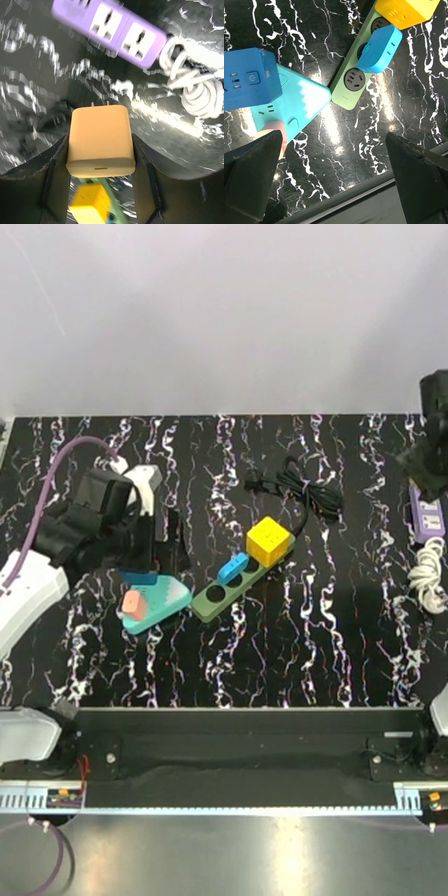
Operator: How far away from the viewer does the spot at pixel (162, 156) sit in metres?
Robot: 0.096
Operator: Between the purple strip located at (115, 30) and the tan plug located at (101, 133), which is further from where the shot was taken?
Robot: purple strip
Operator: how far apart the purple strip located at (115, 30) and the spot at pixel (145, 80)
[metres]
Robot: 0.094
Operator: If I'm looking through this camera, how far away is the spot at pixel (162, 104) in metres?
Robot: 0.314
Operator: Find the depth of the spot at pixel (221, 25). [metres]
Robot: 0.245
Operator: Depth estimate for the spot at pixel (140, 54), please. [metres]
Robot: 0.245
